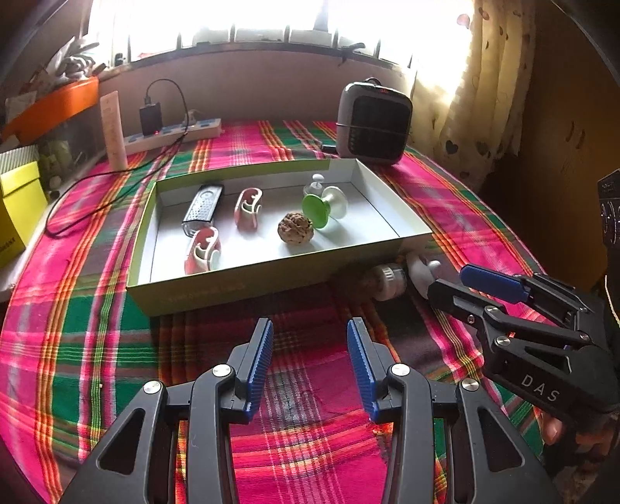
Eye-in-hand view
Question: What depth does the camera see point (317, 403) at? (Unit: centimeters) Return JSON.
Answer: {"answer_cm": 12.2}

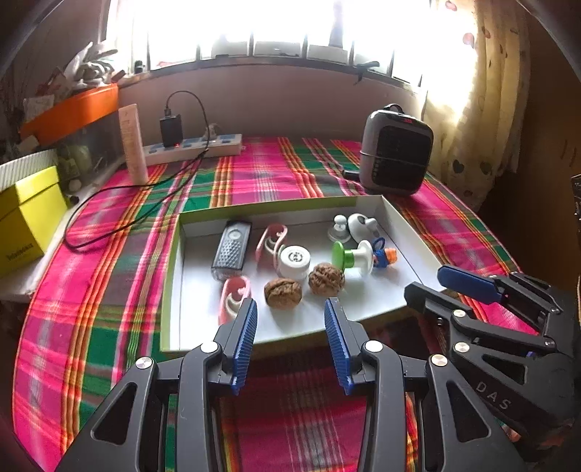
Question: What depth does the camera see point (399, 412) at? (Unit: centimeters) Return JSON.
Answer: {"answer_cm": 4.4}

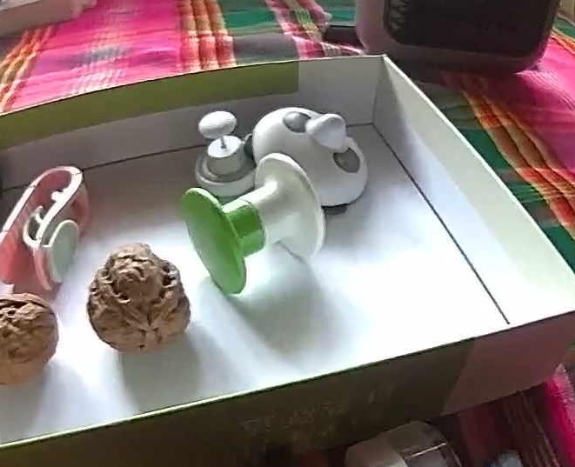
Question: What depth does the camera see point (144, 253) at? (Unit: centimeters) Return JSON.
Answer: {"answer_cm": 13.9}

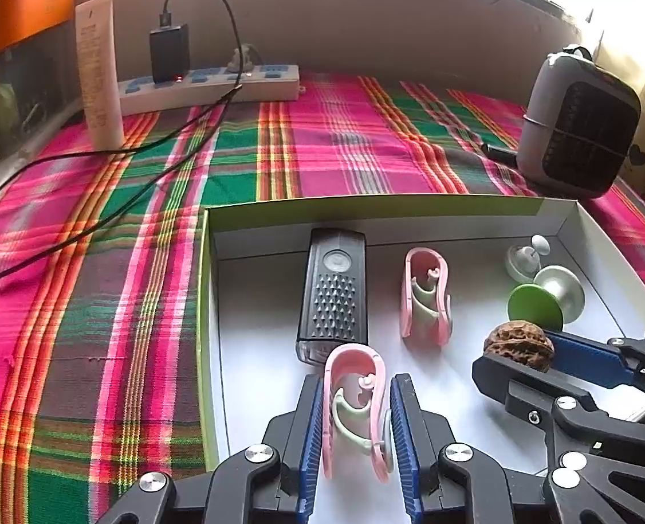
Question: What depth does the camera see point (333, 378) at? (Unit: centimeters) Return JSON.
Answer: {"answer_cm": 11.9}

